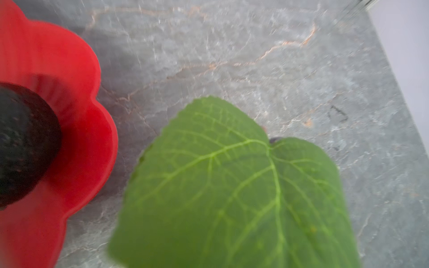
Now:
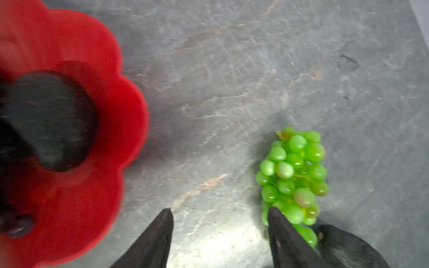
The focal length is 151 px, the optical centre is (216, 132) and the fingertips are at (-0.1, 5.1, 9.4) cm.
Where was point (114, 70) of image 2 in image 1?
[90, 90]
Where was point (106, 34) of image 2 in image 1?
[86, 53]
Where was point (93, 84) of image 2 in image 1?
[63, 104]
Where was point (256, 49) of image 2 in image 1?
[250, 90]
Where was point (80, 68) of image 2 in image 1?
[53, 85]
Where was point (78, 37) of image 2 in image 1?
[56, 52]
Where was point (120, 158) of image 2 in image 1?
[72, 199]
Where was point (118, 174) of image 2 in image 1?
[61, 224]
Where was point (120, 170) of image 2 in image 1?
[65, 217]
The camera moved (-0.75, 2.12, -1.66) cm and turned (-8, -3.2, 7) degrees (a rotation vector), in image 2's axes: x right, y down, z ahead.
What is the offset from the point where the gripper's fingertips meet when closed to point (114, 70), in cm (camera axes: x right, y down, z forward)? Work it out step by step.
In image 1: (90, 90)
Lens distortion: small
With the camera's turn undone = (90, 90) rotated by (8, 3.2, -7) degrees = (94, 84)
Shift in x = 94 - 114 = -20 px
Pixels from centre = 94 - 216 = -122 px
Depth = (focal length × move right - pixels from centre × move ahead) / shift = (151 × (-0.75) - (-122) × (-1.66)) / (-20) = (-113.25 - 202.52) / (-20) = -315.77 / (-20) = 15.8 cm
Right of the camera ≈ -10.6 cm
Down from the camera ≈ -6.1 cm
Offset = (right, down, depth) - fingertips = (-10.6, -6.1, 15.8) - (-0.1, 5.1, 9.4) = (-10.5, -11.2, 6.4) cm
Between the fingers? no
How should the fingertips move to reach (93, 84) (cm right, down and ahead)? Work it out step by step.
In image 1: (63, 104)
Lens distortion: small
With the camera's turn undone = (63, 104) rotated by (8, 3.2, -7) degrees = (72, 102)
Shift in x = 72 - 93 = -21 px
Pixels from centre = 72 - 216 = -144 px
Depth = (focal length × move right - pixels from centre × move ahead) / shift = (151 × (-0.75) - (-144) × (-1.66)) / (-21) = (-113.25 - 239.04) / (-21) = -352.29 / (-21) = 16.8 cm
Right of the camera ≈ -13.7 cm
Down from the camera ≈ -4.9 cm
Offset = (right, down, depth) - fingertips = (-13.7, -4.9, 16.8) - (-0.1, 5.1, 9.4) = (-13.6, -10.0, 7.4) cm
Between the fingers? no
